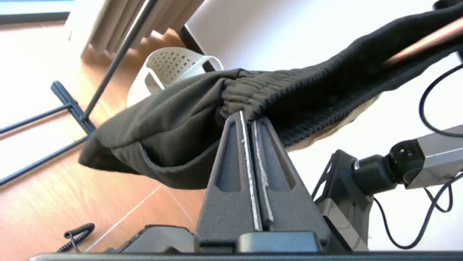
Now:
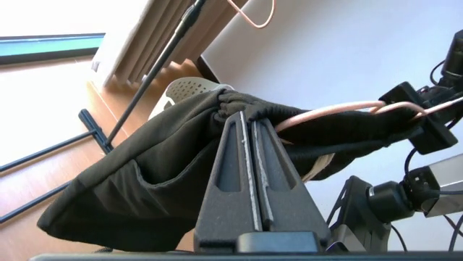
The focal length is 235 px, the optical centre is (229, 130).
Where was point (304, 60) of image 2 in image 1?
[293, 31]
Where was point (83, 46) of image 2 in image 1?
[52, 10]
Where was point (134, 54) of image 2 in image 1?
[110, 20]
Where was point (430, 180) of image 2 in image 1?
[416, 151]
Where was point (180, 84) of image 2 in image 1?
[162, 55]
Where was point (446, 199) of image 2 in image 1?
[428, 171]
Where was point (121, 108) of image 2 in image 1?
[98, 80]
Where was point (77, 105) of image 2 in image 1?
[49, 77]
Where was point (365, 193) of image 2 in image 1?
[351, 166]
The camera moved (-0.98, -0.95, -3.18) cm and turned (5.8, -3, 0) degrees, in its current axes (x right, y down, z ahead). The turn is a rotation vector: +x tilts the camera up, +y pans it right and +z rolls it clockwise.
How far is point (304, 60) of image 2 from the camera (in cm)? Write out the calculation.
Same point in image 1: (293, 31)
Lens distortion: small
With the camera's turn undone = (293, 31) rotated by (-5.8, 3, 0) degrees = (304, 57)
Disparity in y = 57 − 60 = -3 px, too small to triangulate
Estimated depth ≈ 137.5 cm
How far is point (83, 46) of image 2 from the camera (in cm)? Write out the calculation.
Same point in image 1: (52, 10)
Lens distortion: small
With the camera's turn undone = (52, 10) rotated by (-5.8, 3, 0) degrees = (78, 42)
Disparity in x = 78 − 83 = -5 px, too small to triangulate
Estimated depth ≈ 126.0 cm
